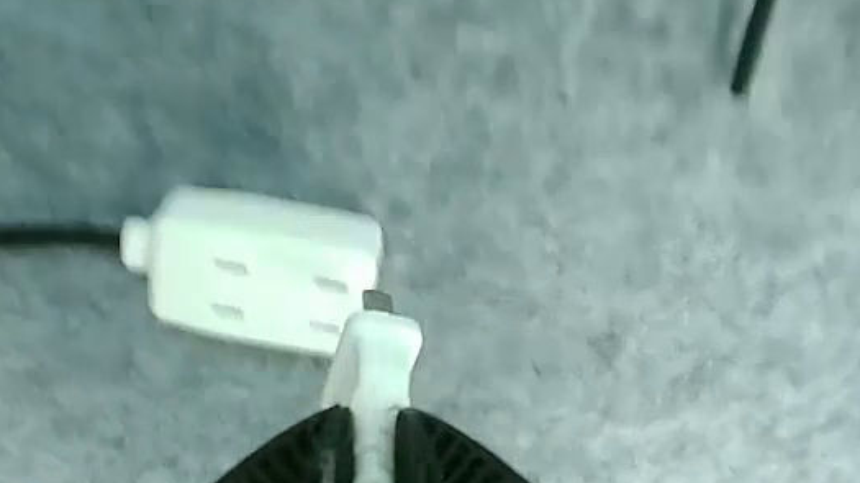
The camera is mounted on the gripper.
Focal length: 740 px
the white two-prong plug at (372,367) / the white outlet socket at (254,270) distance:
1.5 inches
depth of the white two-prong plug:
5.5 inches
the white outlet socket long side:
2.2 inches
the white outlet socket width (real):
1.3 inches
